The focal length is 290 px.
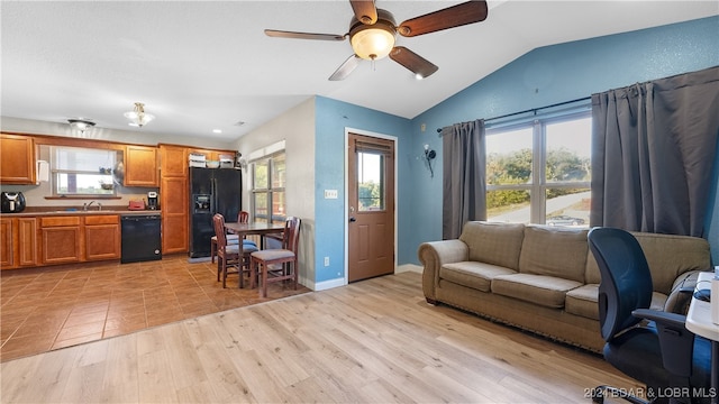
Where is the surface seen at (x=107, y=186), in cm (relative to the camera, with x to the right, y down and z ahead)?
(-481, -29, 545)

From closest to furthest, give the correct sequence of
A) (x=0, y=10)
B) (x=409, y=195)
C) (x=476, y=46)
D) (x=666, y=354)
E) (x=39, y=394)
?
1. (x=666, y=354)
2. (x=39, y=394)
3. (x=0, y=10)
4. (x=476, y=46)
5. (x=409, y=195)

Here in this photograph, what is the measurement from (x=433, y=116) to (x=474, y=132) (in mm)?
860

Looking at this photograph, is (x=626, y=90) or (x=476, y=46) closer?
(x=626, y=90)

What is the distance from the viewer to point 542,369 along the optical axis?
198 centimetres

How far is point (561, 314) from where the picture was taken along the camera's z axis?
229cm

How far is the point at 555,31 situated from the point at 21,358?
17.4ft

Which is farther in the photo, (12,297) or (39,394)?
(12,297)

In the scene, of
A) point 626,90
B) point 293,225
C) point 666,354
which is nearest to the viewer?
point 666,354

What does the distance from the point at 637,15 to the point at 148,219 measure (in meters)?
7.11

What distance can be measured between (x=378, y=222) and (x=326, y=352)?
2.37 m

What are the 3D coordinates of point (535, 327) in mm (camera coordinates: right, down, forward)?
(1496, 1066, 2432)

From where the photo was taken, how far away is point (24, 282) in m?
3.95

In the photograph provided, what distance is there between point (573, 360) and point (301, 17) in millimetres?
3332

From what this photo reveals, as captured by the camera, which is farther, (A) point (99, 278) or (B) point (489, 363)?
(A) point (99, 278)

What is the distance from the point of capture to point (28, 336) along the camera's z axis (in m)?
2.41

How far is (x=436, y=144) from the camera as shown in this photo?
4301 millimetres

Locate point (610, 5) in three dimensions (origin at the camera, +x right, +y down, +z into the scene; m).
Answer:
(2.07, -1.63, 2.36)

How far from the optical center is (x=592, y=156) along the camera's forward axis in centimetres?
279

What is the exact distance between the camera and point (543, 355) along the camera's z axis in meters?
2.17

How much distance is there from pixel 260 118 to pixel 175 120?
148 cm

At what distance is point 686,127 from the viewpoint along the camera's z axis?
89.9 inches

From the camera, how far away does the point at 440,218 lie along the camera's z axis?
425 centimetres
